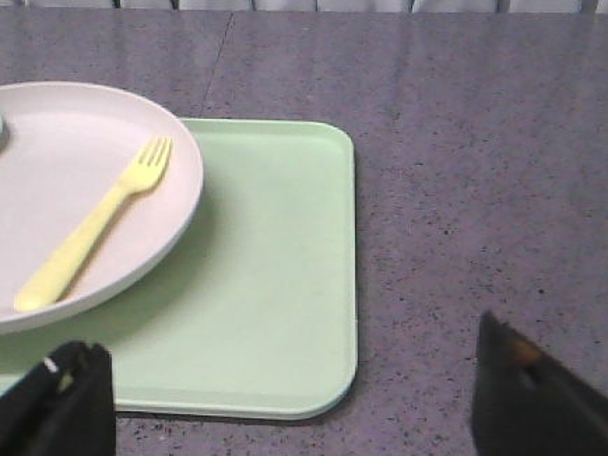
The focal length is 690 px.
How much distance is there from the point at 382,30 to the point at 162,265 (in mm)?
380

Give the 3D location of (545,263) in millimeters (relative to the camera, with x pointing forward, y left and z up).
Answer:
(432, -148, -21)

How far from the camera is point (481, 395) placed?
0.11 meters

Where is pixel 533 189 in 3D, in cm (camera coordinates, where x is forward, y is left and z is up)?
(48.8, -15.9, 2.7)

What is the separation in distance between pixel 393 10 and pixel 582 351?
456mm

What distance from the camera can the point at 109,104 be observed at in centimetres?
52.1

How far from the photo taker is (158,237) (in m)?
0.44

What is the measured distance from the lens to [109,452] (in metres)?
0.12

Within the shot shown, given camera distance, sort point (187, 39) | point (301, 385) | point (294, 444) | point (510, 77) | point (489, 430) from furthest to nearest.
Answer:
point (187, 39)
point (510, 77)
point (301, 385)
point (294, 444)
point (489, 430)

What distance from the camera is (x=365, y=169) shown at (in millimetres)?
505

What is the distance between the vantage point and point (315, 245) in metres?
0.44

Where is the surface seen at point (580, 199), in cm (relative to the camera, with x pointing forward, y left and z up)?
(48.0, -18.8, 2.0)

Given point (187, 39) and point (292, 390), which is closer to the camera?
point (292, 390)

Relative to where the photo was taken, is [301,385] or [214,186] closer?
[301,385]

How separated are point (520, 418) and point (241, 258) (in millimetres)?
339

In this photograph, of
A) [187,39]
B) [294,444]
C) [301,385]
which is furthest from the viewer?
[187,39]

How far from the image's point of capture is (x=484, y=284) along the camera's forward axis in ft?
1.37

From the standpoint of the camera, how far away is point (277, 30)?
0.69m

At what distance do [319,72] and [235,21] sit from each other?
13.9 cm

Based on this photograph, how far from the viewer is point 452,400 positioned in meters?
0.35

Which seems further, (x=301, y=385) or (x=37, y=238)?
(x=37, y=238)

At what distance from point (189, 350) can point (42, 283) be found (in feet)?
0.34

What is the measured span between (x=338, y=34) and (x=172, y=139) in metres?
0.26
